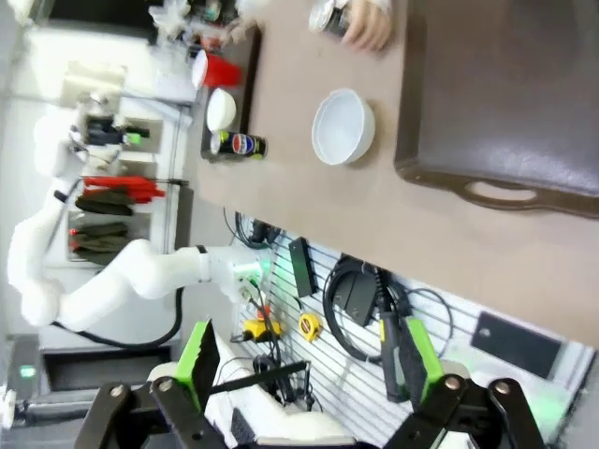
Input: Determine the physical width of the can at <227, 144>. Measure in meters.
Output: I'd say 0.05 meters.
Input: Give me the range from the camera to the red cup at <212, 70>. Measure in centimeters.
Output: It's roughly 78 centimeters from the lens.
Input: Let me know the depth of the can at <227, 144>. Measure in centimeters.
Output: Close to 68 centimeters.
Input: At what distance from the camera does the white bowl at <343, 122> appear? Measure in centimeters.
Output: I'd estimate 52 centimeters.
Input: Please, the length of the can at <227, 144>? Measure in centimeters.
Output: Probably 12 centimeters.
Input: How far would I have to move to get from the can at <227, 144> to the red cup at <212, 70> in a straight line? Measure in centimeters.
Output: Close to 26 centimeters.
